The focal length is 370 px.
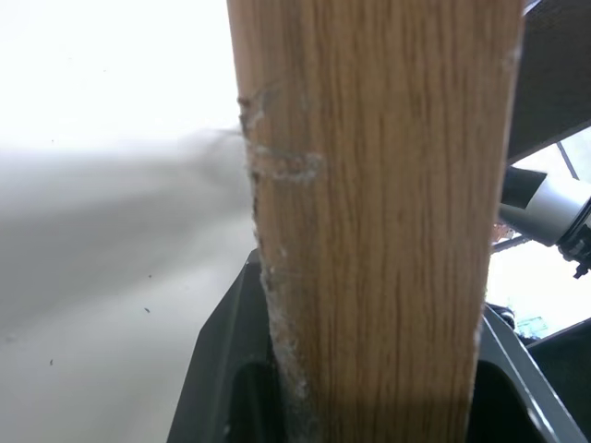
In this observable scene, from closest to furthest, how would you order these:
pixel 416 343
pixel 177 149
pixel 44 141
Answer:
pixel 416 343 → pixel 44 141 → pixel 177 149

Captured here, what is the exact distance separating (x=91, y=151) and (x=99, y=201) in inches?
0.96

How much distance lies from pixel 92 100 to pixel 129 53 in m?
0.046

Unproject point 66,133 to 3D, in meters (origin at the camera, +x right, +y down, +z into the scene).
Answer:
(-0.096, -0.038, 0.151)

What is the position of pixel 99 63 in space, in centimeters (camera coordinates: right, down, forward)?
(-9.7, -7.9, 17.9)

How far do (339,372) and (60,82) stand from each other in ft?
0.562

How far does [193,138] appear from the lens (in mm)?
215

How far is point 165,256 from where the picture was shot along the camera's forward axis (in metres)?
0.168

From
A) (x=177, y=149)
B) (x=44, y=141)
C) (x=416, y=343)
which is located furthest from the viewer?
(x=177, y=149)

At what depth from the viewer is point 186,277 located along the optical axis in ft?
0.570

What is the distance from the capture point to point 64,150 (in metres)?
0.148

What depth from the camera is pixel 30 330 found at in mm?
113

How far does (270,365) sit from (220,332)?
12 mm

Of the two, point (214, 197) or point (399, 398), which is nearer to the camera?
point (399, 398)

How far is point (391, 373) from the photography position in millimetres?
58

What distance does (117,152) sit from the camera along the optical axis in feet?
0.554

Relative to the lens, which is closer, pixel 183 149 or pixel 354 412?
pixel 354 412

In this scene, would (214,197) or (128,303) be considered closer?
(128,303)

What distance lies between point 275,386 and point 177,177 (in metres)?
0.153

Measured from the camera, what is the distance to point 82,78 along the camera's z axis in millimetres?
168

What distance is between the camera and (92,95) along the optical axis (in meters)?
0.169

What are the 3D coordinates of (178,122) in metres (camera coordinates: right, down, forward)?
(-0.067, -0.058, 0.210)
